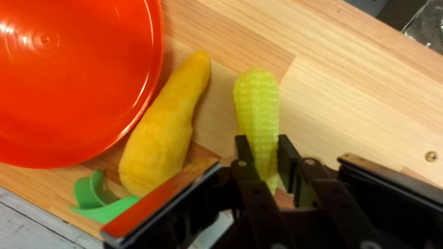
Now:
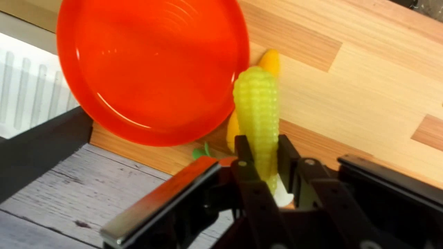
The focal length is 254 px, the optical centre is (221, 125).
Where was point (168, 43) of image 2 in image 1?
[64, 25]
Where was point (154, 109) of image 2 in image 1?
[32, 114]
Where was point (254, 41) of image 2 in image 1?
[179, 39]
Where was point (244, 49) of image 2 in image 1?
[161, 44]
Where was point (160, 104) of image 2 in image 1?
[42, 107]
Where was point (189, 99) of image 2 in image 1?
[83, 106]
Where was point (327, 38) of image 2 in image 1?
[277, 48]
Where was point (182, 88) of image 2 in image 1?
[75, 88]
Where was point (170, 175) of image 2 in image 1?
[48, 213]
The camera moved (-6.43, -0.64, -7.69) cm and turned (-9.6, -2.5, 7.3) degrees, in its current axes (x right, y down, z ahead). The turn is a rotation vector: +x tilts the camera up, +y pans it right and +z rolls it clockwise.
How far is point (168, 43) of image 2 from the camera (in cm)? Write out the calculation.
In image 1: (64, 25)
Lens distortion: small
With the camera's turn undone = (64, 25) rotated by (9.6, 2.5, -7.3) degrees = (53, -2)
Shift in x = 53 − 168 = -115 px
Pixels from centre = 53 − 221 = -168 px
Depth = (focal length × move right − pixels from centre × move ahead) / shift = (254 × (-6.43) − (-168) × (-7.69)) / (-115) = (-1633.22 − 1291.92) / (-115) = -2925.14 / (-115) = 25.4 cm
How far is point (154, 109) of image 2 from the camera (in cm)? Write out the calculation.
In image 1: (32, 114)
Lens distortion: small
With the camera's turn undone = (32, 114) rotated by (9.6, 2.5, -7.3) degrees = (44, 95)
Shift in x = 44 − 154 = -110 px
Pixels from centre = 44 − 221 = -177 px
Depth = (focal length × move right − pixels from centre × move ahead) / shift = (254 × (-6.43) − (-177) × (-7.69)) / (-110) = (-1633.22 − 1361.13) / (-110) = -2994.35 / (-110) = 27.2 cm
